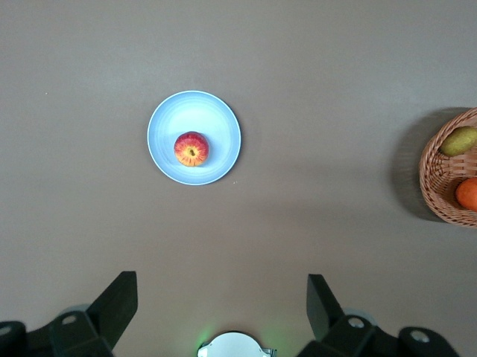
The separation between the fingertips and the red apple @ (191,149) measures 44.1 cm.
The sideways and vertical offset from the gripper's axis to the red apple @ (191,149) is 8.8 cm to the left and 9.1 cm up.
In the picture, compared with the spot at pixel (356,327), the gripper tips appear higher.
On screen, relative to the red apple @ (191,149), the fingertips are lower.
